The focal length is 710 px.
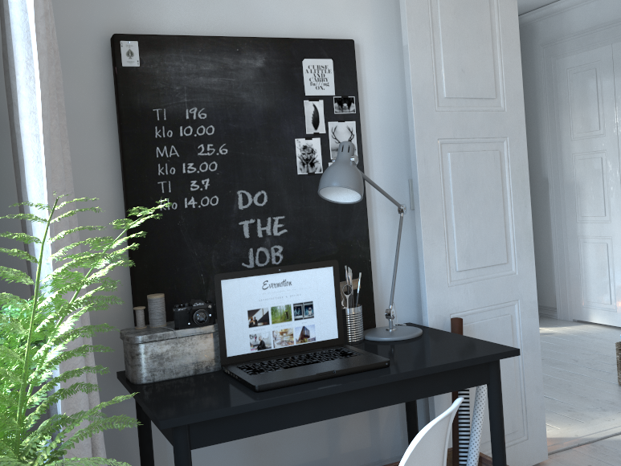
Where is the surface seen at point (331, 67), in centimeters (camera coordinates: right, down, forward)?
(8, -65, 280)

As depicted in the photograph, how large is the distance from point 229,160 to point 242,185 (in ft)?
0.34

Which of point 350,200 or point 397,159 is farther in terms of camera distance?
point 397,159

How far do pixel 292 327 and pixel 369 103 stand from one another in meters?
1.06

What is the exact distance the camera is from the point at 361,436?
2941 millimetres

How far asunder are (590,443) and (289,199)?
6.49 ft

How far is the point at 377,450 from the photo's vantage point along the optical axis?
298cm

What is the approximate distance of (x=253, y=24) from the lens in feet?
8.92

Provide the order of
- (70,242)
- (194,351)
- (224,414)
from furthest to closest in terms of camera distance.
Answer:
(194,351), (224,414), (70,242)

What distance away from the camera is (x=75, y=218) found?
1.78m

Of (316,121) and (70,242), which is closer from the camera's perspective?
(70,242)

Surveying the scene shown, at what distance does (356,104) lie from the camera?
2844mm

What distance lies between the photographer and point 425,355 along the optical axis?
2.29 meters

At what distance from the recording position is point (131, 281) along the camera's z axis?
8.30 ft

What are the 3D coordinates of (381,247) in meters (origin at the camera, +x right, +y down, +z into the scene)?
(0.29, 0.06, 2.97)

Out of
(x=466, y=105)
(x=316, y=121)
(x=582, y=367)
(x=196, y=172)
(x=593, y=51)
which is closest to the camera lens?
(x=196, y=172)

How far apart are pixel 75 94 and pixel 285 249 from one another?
941mm

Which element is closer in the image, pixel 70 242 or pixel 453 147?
pixel 70 242

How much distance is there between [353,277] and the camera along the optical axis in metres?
2.85

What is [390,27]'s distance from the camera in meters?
2.97

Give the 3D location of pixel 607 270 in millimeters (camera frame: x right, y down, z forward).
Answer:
(2484, 311, 5965)

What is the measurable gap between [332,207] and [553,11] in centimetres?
438

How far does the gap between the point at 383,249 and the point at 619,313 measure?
3.73 metres
